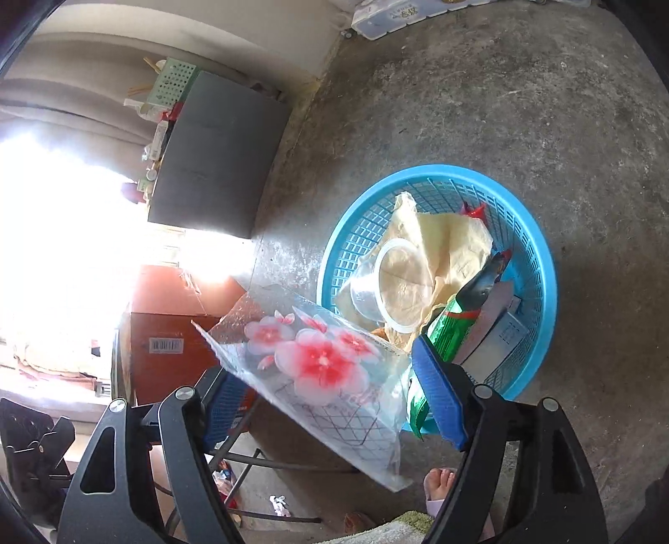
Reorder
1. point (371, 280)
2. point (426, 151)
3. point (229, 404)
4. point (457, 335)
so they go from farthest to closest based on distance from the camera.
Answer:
point (426, 151) > point (371, 280) > point (457, 335) > point (229, 404)

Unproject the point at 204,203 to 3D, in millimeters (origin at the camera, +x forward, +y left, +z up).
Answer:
(786, 441, 253)

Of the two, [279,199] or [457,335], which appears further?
[279,199]

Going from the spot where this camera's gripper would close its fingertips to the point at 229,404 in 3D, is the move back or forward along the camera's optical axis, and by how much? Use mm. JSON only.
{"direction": "back", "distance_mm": 48}

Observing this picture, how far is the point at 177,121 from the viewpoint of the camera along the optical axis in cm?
61.4

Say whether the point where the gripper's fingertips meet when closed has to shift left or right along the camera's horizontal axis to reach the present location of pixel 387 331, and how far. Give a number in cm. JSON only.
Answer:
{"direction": "right", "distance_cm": 5.3}

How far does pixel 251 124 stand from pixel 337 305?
81.5 centimetres

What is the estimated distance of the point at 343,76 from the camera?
2.177ft

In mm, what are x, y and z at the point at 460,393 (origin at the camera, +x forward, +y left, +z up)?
(71, -42, -39)

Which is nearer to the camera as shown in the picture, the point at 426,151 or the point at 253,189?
the point at 426,151

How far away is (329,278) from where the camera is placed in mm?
307

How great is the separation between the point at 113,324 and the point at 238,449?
84.3 cm

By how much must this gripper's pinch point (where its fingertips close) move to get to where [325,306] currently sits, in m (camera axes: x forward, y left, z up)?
(0.176, 0.009, 0.001)

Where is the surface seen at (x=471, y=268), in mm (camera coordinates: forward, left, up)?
(202, -122, 7)

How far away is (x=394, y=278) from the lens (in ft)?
0.81

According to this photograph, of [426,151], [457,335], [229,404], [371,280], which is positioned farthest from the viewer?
[426,151]

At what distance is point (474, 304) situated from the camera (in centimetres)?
15.2

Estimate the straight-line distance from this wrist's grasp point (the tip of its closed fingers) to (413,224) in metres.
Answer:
0.16

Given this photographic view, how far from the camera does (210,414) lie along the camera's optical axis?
0.225ft

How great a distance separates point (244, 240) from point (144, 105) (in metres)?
0.71

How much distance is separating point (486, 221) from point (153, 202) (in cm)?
87.8

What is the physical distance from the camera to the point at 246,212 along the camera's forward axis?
2.977 feet

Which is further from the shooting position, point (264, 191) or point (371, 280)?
point (264, 191)

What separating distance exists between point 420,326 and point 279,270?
0.61 metres

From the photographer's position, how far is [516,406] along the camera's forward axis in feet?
0.21

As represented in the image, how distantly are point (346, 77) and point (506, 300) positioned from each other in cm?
81.9

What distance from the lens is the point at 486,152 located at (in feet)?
1.18
